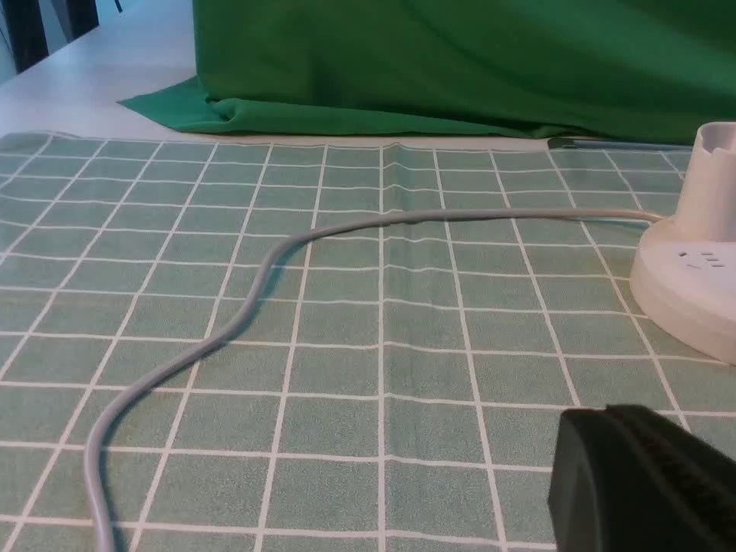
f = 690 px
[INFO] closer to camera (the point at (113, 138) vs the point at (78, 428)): The point at (78, 428).
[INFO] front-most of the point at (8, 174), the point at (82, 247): The point at (82, 247).
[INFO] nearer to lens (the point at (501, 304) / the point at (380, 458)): The point at (380, 458).
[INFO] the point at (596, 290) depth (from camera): 41.9 centimeters.
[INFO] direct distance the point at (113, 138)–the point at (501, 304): 38.3 centimeters.
